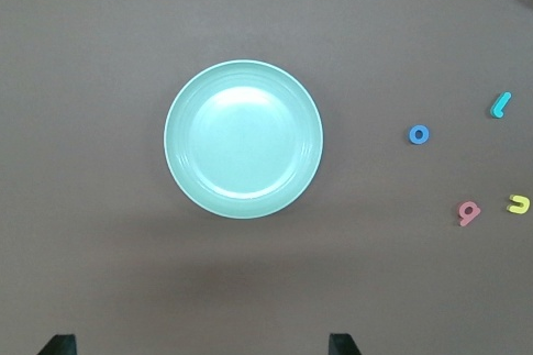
Question: How close are the fingertips to the green plate at pixel (243, 130), distance-wise (centimeters)? Just the number.
Answer: 40.7

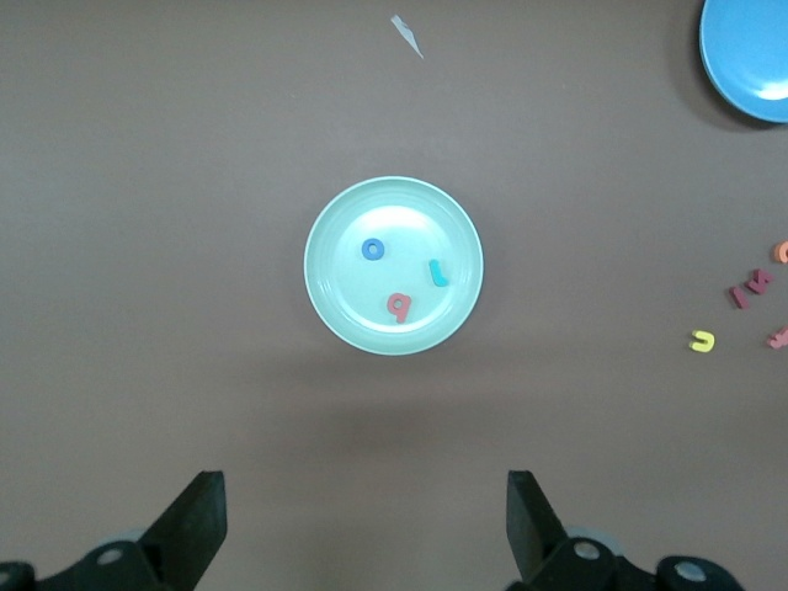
Question: How close are the fingertips to the green plate at pixel (392, 257), distance-wise (centimeters)? Just the number.
Answer: 39.9

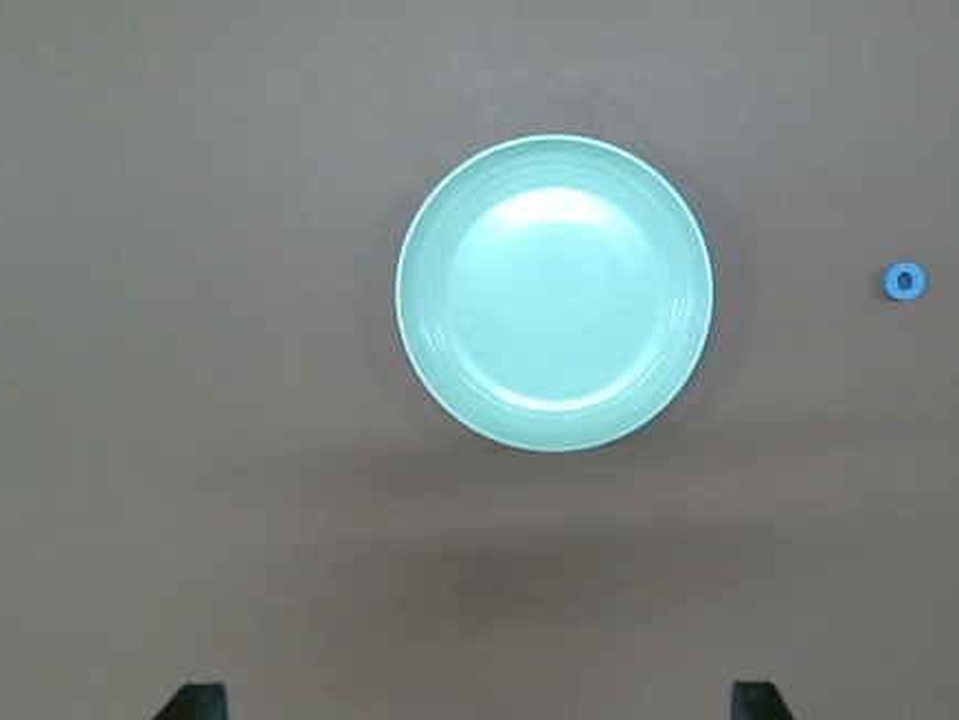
Question: How close are the fingertips to the green plate at pixel (556, 286), distance-wise (centimeters)? Just the number.
Answer: 40.7

